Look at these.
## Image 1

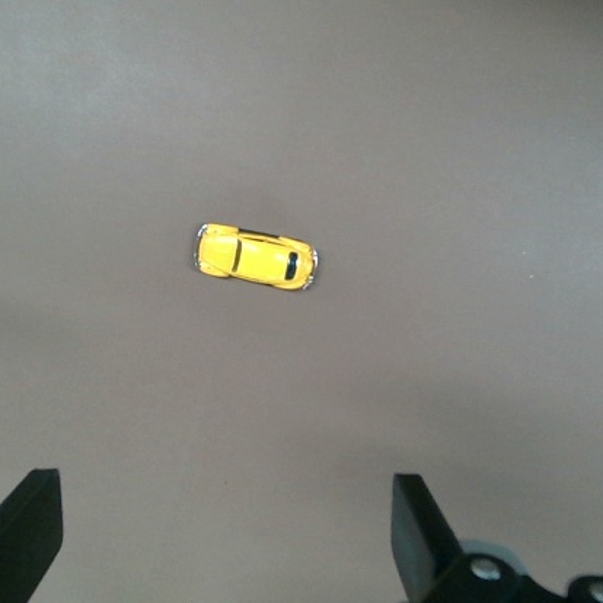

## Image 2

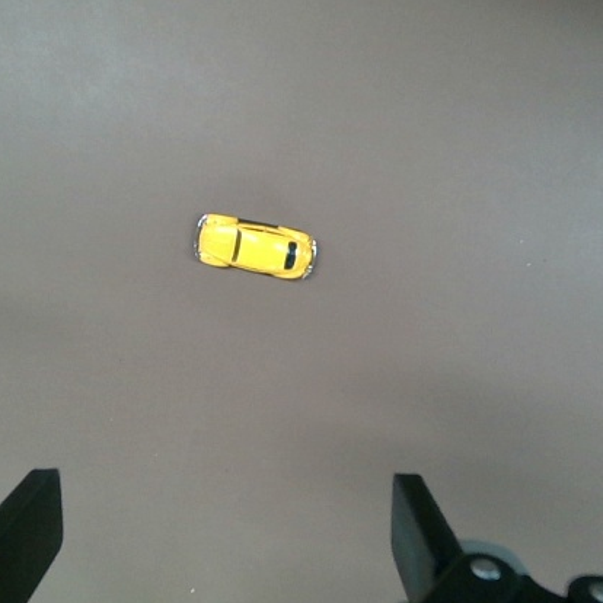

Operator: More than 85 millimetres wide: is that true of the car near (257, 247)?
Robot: Nope.
